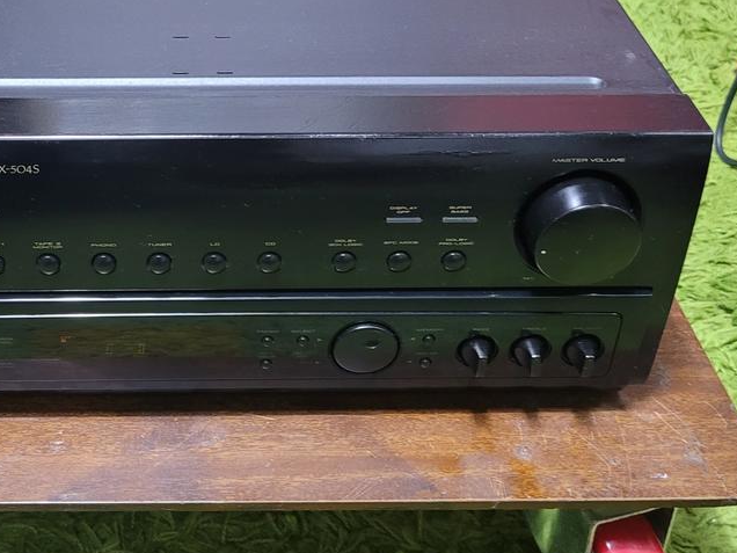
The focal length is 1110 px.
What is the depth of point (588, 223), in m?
0.47
